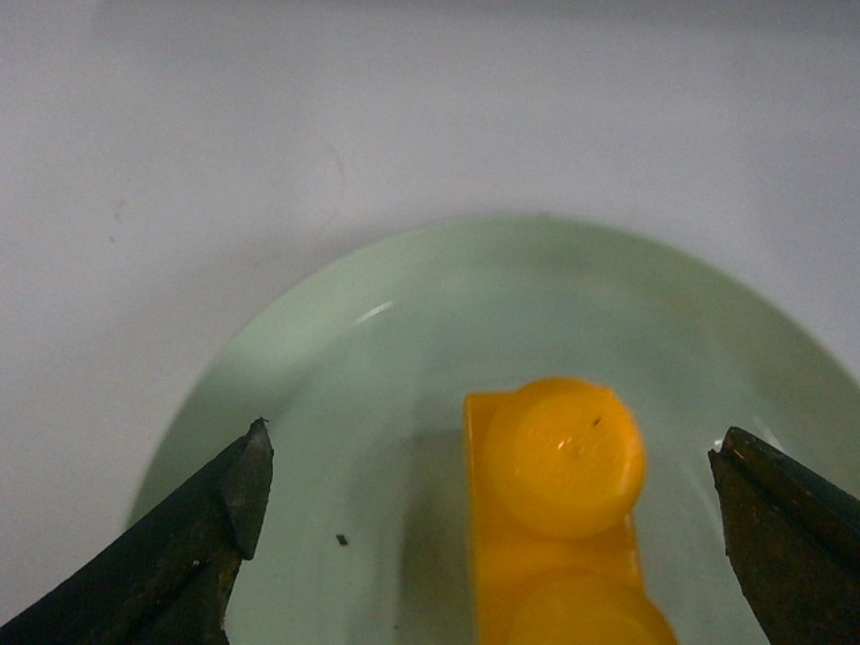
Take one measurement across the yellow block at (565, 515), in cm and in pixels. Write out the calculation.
True span: about 2.6 cm
Opposite edges: (471, 522), (633, 510)
Apparent span = sqrt((633 - 471)^2 + (522 - 510)^2) = 162 px
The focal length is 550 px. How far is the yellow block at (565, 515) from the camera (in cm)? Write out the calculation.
Depth = focal length * true span / apparent span = 550 * 2.6 / 162 = 8.8 cm
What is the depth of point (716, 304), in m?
0.145
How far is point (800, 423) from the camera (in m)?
0.135
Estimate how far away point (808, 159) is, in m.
0.189
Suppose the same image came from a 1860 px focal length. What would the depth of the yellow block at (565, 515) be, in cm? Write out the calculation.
Depth = focal length * true span / apparent span = 1860 * 2.6 / 162 = 29.9 cm
